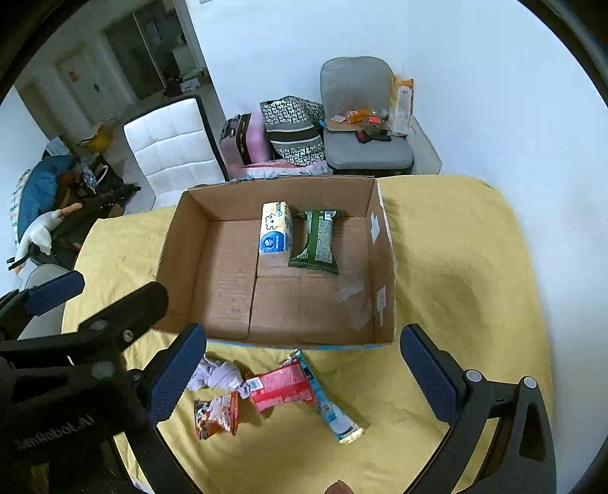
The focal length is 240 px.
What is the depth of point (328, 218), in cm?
37.5
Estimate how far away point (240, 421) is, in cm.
29.9
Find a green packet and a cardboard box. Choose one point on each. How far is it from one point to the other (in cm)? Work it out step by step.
Green packet: at (317, 243), depth ≈ 36.1 cm
Cardboard box: at (182, 258), depth ≈ 37.4 cm
Gap in the image plane ≈ 23.3 cm
Depth gap = 37.4 - 36.1 = 1.3 cm
Total distance = sqrt(gap in the image plane^2 + depth gap^2) = sqrt(23.3^2 + 1.3^2) = 23.3 cm
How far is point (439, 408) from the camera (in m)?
0.064
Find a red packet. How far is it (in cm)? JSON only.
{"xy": [281, 388], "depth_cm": 29.3}
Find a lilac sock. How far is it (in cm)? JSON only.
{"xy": [219, 374], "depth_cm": 31.0}
